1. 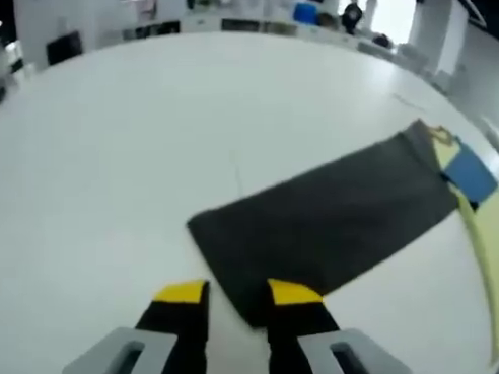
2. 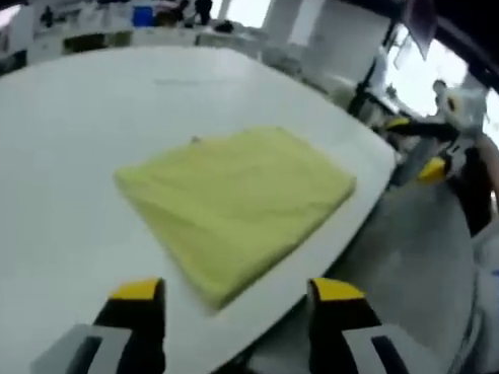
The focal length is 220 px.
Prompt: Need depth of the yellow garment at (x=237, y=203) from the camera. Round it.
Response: The yellow garment at (x=237, y=203) sits about 27 cm away.

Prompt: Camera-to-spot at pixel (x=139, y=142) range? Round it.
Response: Looks like 30 cm.

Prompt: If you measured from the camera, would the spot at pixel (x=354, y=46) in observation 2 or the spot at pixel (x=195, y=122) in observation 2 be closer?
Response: The spot at pixel (x=195, y=122) in observation 2 sits closer.

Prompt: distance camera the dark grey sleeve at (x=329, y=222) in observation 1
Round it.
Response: Roughly 16 cm.

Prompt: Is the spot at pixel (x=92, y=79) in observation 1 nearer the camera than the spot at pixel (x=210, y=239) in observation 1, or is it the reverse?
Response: That would be the spot at pixel (x=210, y=239) in observation 1.

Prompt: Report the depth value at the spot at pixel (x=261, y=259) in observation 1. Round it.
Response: Looks like 13 cm.

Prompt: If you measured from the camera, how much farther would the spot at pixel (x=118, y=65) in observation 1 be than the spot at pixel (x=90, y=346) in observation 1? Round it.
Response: Around 32 cm deeper.

